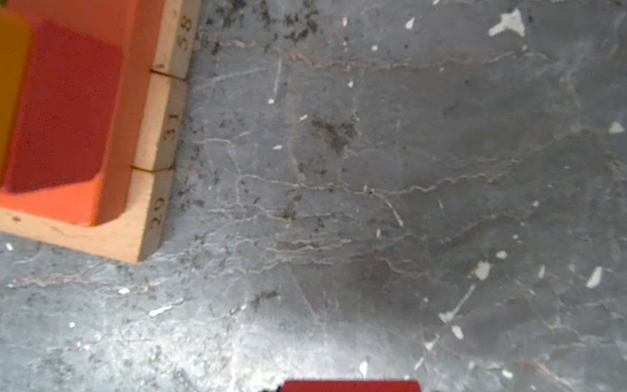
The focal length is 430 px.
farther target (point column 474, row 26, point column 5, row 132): point column 474, row 26
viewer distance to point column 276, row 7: 129 mm
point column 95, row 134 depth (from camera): 102 mm
